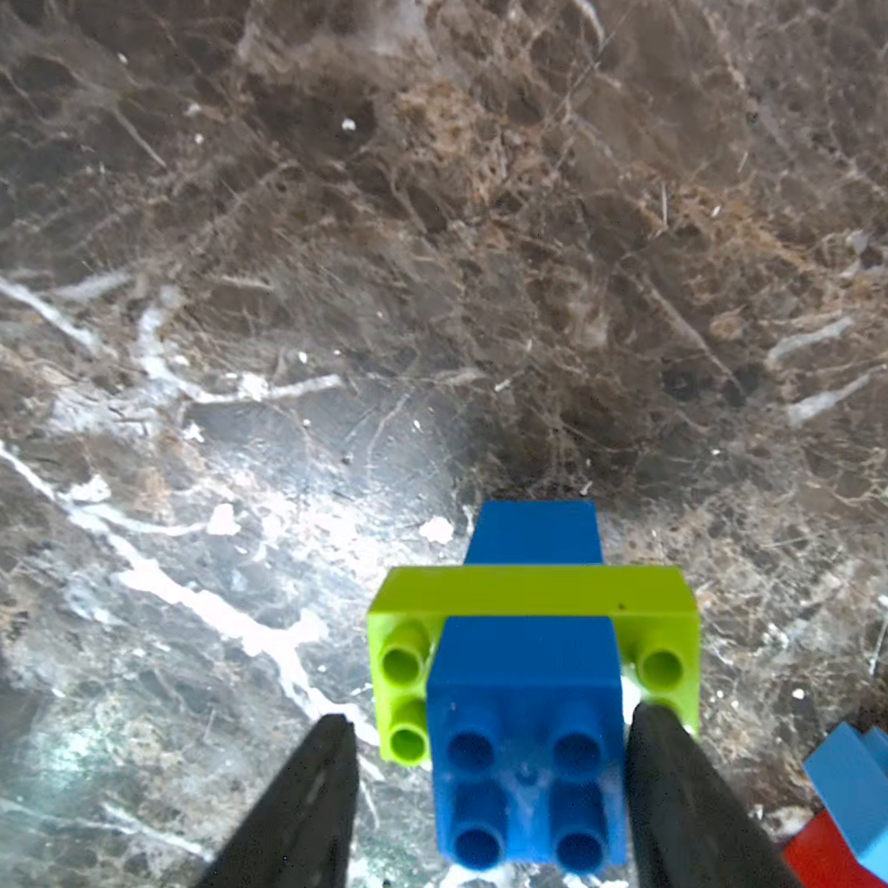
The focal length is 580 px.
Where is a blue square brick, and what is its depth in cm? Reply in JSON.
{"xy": [523, 678], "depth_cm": 9.3}
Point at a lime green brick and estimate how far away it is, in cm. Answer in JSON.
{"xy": [638, 595], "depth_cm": 11.2}
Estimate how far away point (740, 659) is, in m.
0.176
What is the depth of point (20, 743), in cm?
18.9
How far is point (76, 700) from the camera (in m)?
0.185
